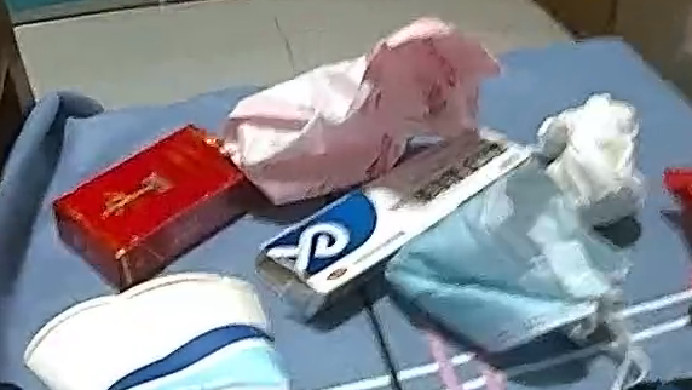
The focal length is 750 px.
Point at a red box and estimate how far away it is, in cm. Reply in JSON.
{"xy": [151, 202], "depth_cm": 32.6}
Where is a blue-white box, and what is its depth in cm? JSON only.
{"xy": [373, 227], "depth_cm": 31.0}
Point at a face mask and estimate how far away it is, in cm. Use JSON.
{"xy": [494, 275], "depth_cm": 26.1}
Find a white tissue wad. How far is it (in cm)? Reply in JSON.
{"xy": [597, 148], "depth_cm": 31.1}
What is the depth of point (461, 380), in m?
0.27
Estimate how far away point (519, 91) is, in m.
0.43
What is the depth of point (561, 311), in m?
0.25
